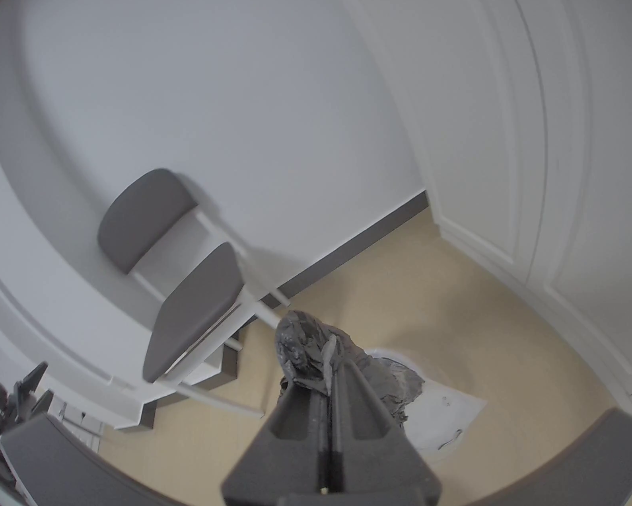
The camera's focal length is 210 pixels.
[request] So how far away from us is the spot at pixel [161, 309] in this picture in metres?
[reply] 0.64 m
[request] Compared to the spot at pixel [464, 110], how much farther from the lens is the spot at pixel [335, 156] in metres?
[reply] 0.43 m
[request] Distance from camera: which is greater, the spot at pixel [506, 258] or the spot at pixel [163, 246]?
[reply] The spot at pixel [163, 246]
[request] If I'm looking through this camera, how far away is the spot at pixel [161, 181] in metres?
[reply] 0.56 m
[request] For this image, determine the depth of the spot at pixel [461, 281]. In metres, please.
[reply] 0.58 m
